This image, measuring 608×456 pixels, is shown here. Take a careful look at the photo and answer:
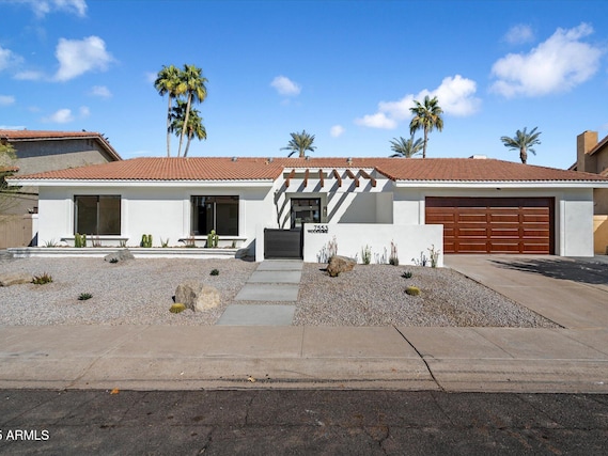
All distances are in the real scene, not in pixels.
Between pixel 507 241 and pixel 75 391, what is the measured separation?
15.7 m

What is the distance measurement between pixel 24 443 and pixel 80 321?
162 inches

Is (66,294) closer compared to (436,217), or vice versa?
(66,294)

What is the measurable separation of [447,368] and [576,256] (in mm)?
13770

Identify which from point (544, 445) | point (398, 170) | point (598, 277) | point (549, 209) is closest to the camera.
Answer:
point (544, 445)

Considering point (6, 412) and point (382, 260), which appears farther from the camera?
point (382, 260)

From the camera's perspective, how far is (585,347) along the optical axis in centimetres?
578

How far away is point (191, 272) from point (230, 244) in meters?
3.87

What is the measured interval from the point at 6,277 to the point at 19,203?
11830 millimetres

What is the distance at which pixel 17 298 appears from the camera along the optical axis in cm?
896

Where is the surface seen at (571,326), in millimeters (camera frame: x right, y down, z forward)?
(4943, 1817, 6916)

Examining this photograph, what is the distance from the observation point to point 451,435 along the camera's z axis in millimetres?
3608

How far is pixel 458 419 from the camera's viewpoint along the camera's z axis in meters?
3.88

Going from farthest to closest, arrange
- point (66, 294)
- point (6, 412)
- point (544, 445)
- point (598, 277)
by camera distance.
point (598, 277), point (66, 294), point (6, 412), point (544, 445)

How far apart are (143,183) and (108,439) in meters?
13.0

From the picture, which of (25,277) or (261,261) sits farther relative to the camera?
(261,261)

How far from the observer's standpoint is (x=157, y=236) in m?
15.5

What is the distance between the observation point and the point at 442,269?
1208cm

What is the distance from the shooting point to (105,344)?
5980 millimetres

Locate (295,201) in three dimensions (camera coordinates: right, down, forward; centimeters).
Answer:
(-41, -131, 1872)

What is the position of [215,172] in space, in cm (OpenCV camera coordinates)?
(-393, -247, 1705)

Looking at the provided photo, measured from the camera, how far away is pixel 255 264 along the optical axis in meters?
12.8

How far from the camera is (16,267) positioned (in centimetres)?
1278
